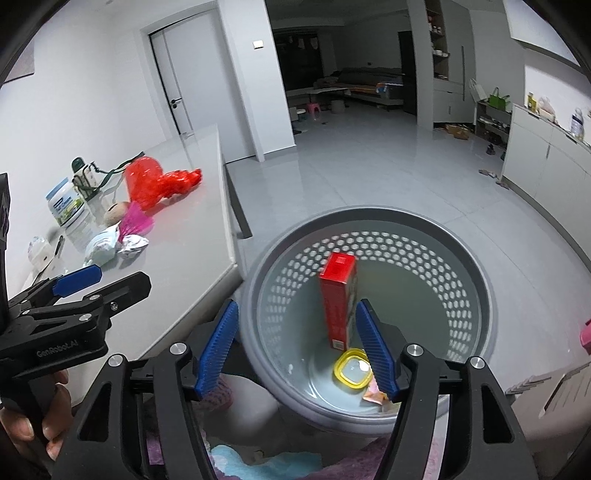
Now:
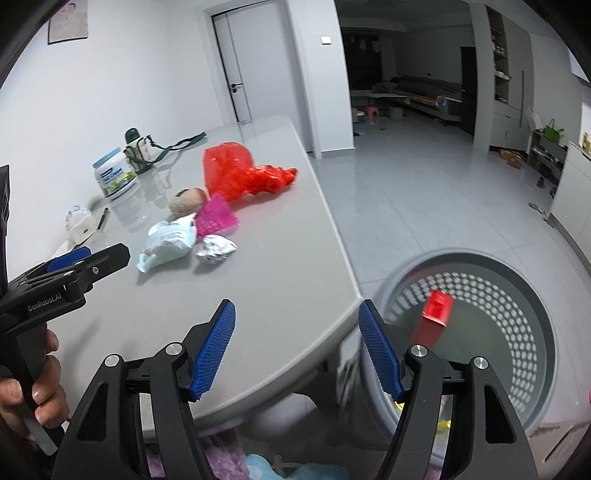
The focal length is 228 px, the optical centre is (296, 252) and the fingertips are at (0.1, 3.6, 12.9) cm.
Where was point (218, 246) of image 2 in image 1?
[132, 243]
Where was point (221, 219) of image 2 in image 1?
[138, 222]
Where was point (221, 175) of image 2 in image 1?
[137, 185]
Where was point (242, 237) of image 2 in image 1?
[157, 234]
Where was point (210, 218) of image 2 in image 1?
[130, 222]
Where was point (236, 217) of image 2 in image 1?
[152, 219]
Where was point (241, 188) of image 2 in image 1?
[154, 194]
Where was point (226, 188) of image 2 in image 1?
[143, 196]
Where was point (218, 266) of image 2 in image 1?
[135, 258]
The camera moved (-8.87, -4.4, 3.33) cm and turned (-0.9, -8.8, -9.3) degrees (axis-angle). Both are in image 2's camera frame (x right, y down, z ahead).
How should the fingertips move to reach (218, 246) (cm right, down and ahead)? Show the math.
Same point in image 1: (132, 243)
Lens distortion: too large to triangulate
Depth by eye: about 25.2 cm
Right of the camera: about -9.1 cm
Down from the camera: about -0.6 cm
From the fingertips = (right, down, depth) - fingertips = (-9.1, -0.6, 25.2) - (0.1, 3.6, 12.9) = (-9.2, -4.2, 12.3) cm
Between the fingers? no
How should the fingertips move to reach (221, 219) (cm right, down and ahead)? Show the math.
Same point in image 1: (138, 222)
Lens distortion: too large to triangulate
Depth by eye: about 28.8 cm
Right of the camera: about -10.0 cm
Down from the camera: about -4.3 cm
From the fingertips = (right, down, depth) - fingertips = (-10.0, -4.3, 28.8) - (0.1, 3.6, 12.9) = (-10.1, -7.9, 15.9) cm
Between the fingers? no
